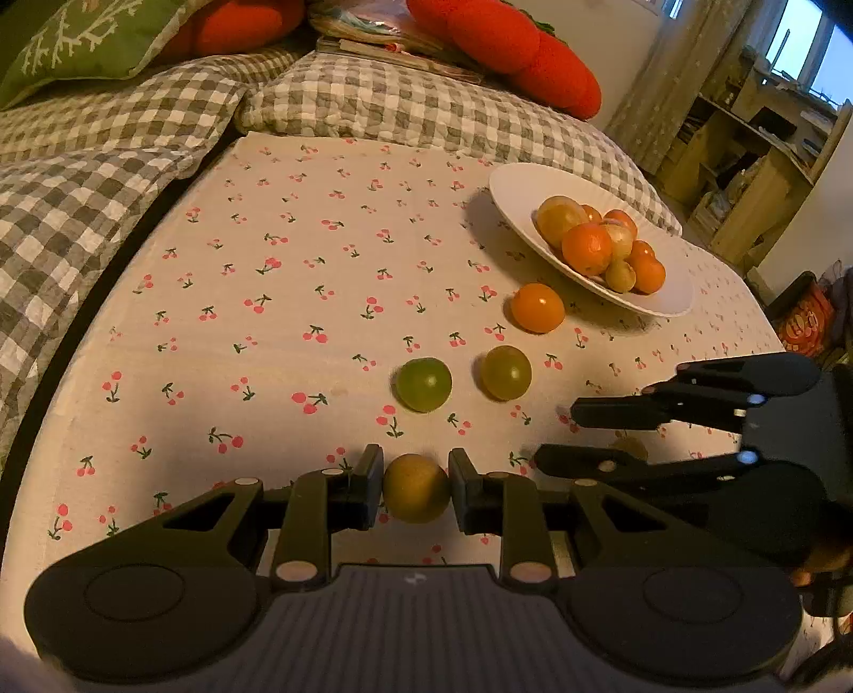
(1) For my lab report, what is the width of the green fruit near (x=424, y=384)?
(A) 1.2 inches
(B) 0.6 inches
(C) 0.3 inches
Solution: A
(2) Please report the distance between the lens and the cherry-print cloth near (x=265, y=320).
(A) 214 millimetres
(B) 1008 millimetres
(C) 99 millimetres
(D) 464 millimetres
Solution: A
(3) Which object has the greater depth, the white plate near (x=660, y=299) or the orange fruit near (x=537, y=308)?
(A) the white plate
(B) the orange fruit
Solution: A
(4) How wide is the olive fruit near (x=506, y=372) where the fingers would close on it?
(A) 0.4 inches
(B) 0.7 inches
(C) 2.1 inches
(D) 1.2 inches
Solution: D
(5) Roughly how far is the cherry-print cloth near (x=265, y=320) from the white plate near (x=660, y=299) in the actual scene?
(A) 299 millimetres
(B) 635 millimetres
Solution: A
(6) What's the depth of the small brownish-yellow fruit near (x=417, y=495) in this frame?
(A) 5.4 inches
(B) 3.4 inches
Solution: A
